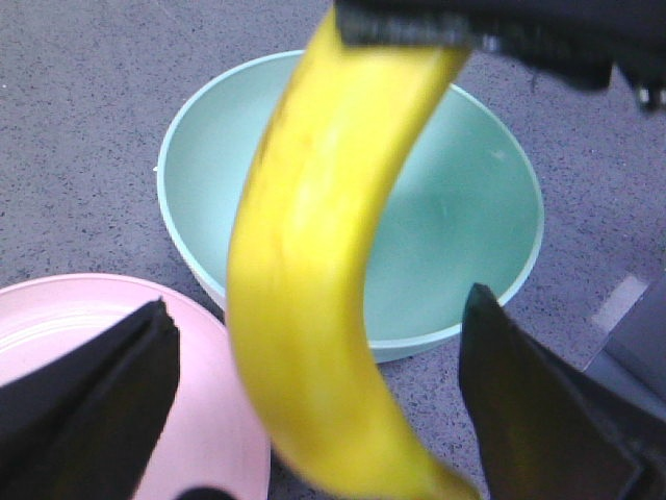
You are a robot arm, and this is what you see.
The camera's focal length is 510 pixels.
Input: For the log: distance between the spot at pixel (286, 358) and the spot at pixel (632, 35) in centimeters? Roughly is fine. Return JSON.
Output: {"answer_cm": 10}
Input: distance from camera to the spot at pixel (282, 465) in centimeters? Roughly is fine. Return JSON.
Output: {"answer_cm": 27}
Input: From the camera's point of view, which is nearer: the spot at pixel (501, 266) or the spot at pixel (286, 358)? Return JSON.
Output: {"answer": "spot at pixel (286, 358)"}
